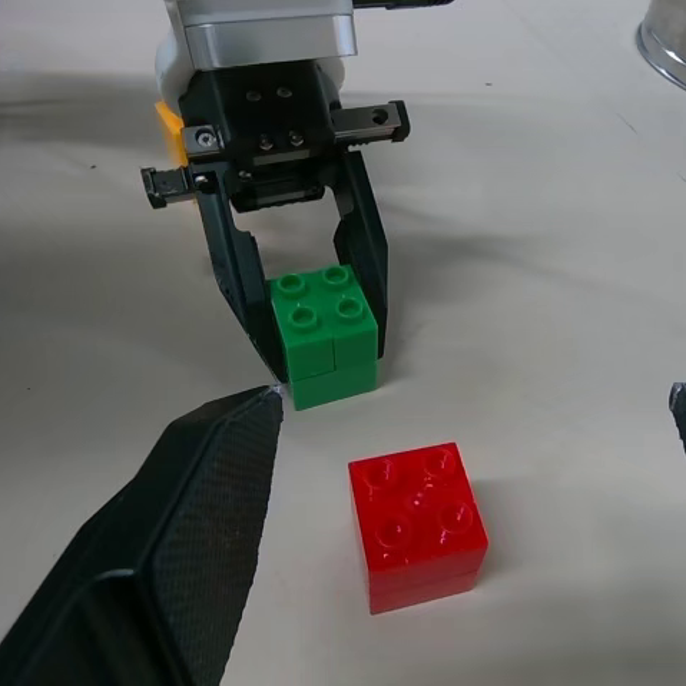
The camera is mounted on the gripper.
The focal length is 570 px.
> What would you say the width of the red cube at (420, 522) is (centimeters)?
2.9cm
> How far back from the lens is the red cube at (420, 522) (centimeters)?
13.7cm
